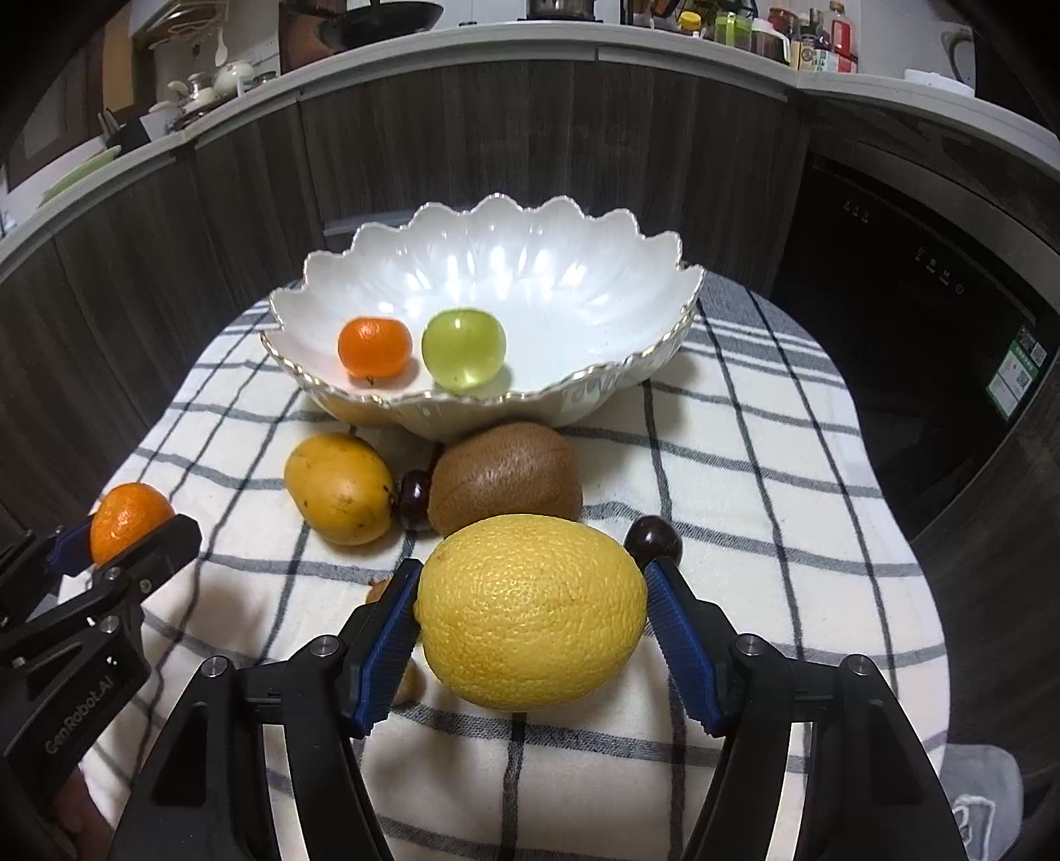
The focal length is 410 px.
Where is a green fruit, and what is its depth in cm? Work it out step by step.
Position in the image: (462, 345)
Edges: (424, 361), (504, 334)
Size in the image = √((504 − 424)² + (361 − 334)²) = 84 px
Real size ≈ 4.6 cm
Distance from the camera = focal length × real size ÷ size in the image = 410 × 4.6 ÷ 84 = 22.5 cm
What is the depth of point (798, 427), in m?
0.229
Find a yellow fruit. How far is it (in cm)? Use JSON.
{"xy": [531, 608], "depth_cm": 8.5}
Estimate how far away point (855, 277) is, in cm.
41.9
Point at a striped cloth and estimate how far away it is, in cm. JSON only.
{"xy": [741, 444], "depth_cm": 22.0}
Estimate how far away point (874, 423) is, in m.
0.414
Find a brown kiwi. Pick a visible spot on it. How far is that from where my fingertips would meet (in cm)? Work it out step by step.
Where the fingertips would meet: at (540, 568), depth ≈ 12.9 cm
Brown kiwi: at (517, 467), depth ≈ 15.0 cm
Forward = object depth − fingertip depth = 15.0 − 12.9 = 2.1 cm
Right of the fingertips ≈ -0.8 cm
Down from the fingertips ≈ -3.2 cm
Distance = √(forward² + right² + down²) = √(2.1² + (-0.8)² + (-3.2)²) = 3.9 cm
